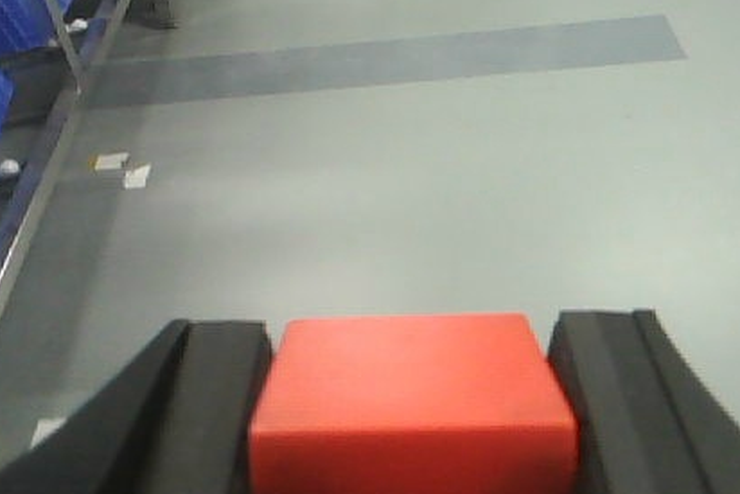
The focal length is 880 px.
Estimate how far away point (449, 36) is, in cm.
207.6
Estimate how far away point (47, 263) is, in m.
1.58
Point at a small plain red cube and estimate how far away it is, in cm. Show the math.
Location: (412, 469)
Opposite edges: (250, 467), (577, 467)
Span in pixels = 577 - 250 = 327 px
Physical span ≈ 3.5 cm
Depth = focal length × physical span / span in pixels = 880 × 3.5 / 327 = 9.4 cm
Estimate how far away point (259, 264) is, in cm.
154.0
